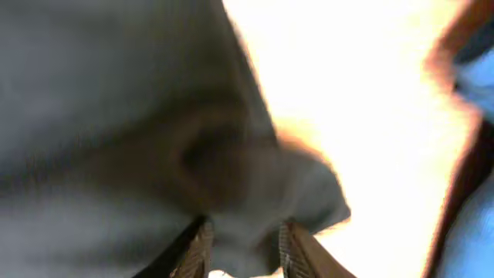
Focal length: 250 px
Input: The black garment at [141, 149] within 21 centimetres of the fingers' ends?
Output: Yes
